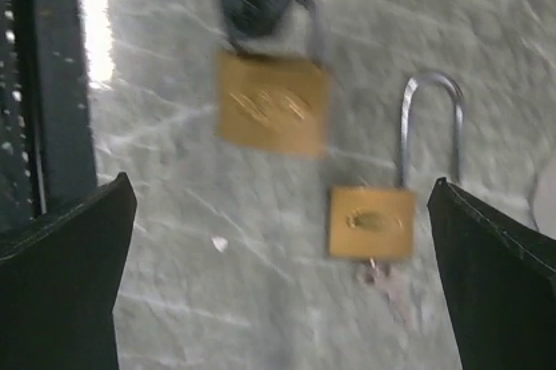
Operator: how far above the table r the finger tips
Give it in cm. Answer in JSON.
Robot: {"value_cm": 19.8}
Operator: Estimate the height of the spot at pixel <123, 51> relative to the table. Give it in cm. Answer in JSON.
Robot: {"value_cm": 0.0}
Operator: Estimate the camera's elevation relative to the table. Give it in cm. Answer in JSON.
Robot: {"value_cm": 34.7}
